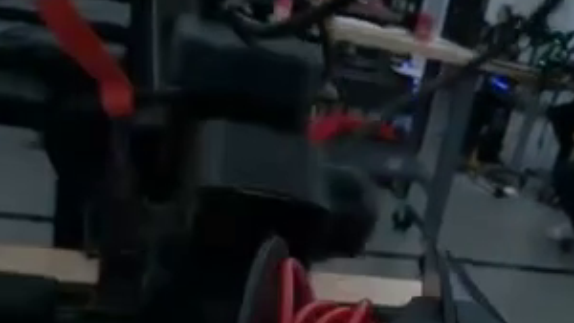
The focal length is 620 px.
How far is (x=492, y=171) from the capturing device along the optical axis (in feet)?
13.668

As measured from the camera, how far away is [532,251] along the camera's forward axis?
3171 millimetres

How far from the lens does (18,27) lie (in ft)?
3.603

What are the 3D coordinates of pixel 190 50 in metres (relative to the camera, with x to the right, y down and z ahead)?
(-0.036, -0.042, 0.255)

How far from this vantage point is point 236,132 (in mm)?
224

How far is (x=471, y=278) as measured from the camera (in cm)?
274.3

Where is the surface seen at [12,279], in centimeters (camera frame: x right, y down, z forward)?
(-8.6, 3.8, 20.9)

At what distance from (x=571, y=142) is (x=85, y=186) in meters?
3.670

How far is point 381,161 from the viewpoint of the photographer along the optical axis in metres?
3.040

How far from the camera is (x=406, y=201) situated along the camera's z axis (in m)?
3.308

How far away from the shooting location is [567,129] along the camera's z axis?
3.980 m

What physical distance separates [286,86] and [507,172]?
13.815ft

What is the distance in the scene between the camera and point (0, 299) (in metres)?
0.197

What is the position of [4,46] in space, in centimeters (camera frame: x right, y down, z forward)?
(-43.3, -17.5, 107.0)
